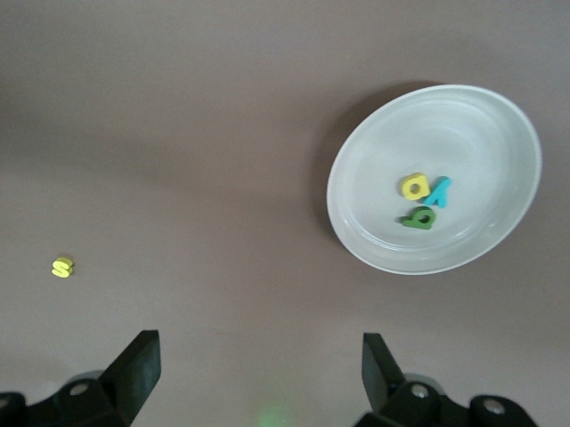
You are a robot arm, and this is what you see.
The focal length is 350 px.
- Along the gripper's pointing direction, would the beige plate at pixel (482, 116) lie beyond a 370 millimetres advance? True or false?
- false
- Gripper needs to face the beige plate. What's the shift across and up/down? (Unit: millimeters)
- 187 millimetres to the right and 131 millimetres up to line up with the beige plate.
